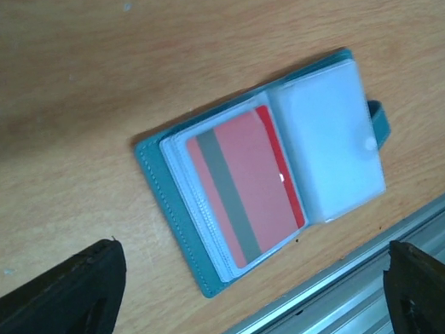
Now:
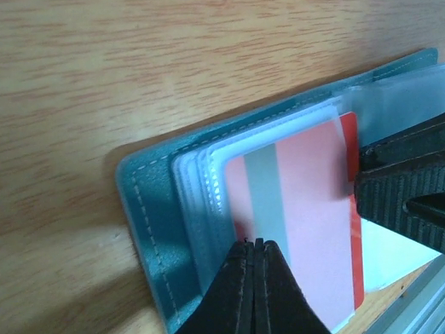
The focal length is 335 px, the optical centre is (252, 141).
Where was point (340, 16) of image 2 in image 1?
[267, 41]
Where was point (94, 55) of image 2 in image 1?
[134, 82]
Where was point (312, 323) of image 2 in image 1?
on the gripper
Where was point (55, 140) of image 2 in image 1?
[122, 118]
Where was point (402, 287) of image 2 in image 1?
[381, 228]
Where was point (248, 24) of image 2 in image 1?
[206, 57]
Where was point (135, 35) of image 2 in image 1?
[149, 71]
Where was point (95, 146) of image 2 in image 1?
[138, 120]
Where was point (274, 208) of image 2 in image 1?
[232, 149]
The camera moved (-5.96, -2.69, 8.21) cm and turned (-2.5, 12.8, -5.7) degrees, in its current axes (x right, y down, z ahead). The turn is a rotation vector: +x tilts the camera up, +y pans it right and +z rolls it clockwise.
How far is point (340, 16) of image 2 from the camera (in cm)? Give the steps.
Match in image 1: (267, 41)
Lens distortion: small
Corrected for the turn = (267, 41) rotated by (2.5, -12.8, 5.7) degrees = (202, 22)
Shift in x = 202 - 340 = -138 px
Pixels from centre = 202 - 252 = -50 px
Depth = (focal length * move right - pixels from centre * move ahead) / shift = (335 * (-5.96) - (-50) * 8.21) / (-138) = (-1996.6 - (-410.5)) / (-138) = -1586.1 / (-138) = 11.5 cm
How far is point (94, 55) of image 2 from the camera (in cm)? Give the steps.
Match in image 1: (134, 82)
Lens distortion: small
Corrected for the turn = (134, 82) rotated by (2.5, -12.8, 5.7) degrees = (48, 42)
Shift in x = 48 - 94 = -46 px
Pixels from centre = 48 - 252 = -204 px
Depth = (focal length * move right - pixels from centre * move ahead) / shift = (335 * (-5.96) - (-204) * 8.21) / (-46) = (-1996.6 - (-1674.84)) / (-46) = -321.76 / (-46) = 7.0 cm
